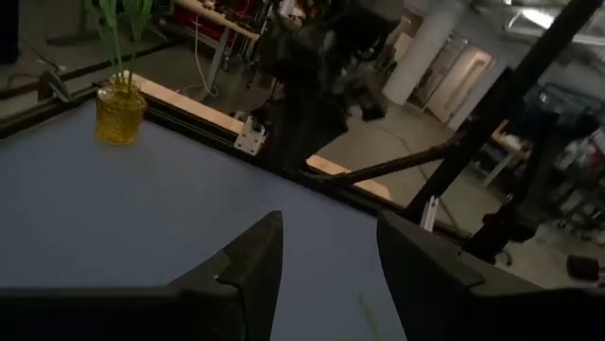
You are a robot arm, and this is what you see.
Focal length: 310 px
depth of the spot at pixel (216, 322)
around 4.6 cm
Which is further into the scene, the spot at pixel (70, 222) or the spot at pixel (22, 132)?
the spot at pixel (22, 132)
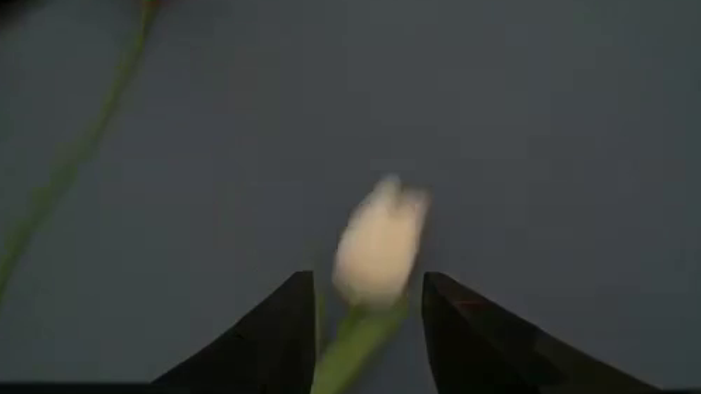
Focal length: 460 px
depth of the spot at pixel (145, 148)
around 26.9 cm
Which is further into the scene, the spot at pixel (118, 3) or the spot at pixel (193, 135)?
the spot at pixel (118, 3)
